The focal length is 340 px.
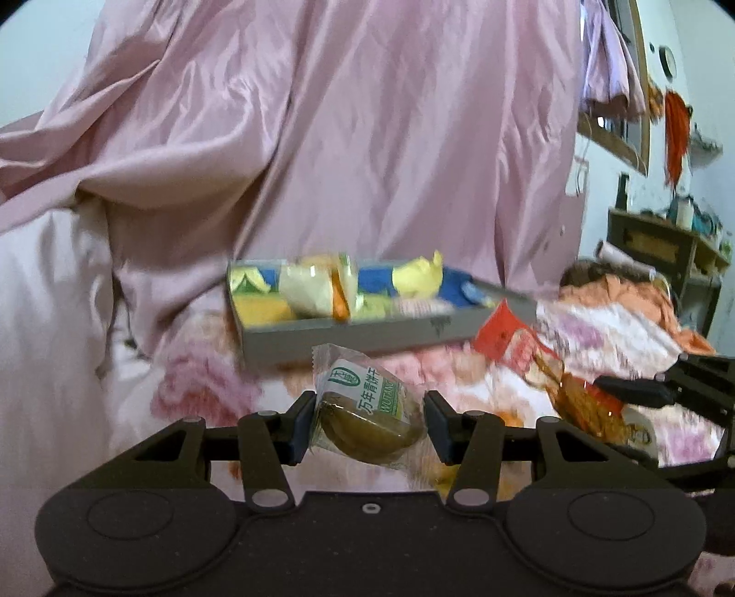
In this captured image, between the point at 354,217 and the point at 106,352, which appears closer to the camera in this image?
the point at 106,352

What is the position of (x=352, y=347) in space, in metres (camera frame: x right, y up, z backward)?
(-0.016, -0.026, -0.295)

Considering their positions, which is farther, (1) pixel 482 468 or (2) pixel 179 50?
(2) pixel 179 50

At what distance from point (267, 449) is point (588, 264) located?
1.137m

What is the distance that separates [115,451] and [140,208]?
242 millimetres

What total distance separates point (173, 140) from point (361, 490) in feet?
1.456

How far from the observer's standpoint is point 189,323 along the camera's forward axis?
329mm

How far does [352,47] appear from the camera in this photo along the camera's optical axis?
50.8 cm

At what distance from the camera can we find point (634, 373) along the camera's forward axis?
437mm

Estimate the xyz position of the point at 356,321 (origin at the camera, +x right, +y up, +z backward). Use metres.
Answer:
(-0.012, -0.004, -0.285)

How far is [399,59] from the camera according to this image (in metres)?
0.518

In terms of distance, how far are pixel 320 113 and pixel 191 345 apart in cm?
46.5

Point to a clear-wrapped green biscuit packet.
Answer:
(367, 413)

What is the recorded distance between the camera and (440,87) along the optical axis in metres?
0.521

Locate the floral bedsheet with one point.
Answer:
[206, 391]

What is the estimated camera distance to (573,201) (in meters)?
0.927

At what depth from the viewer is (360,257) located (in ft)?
1.965

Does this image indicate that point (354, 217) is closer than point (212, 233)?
No

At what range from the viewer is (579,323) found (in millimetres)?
467
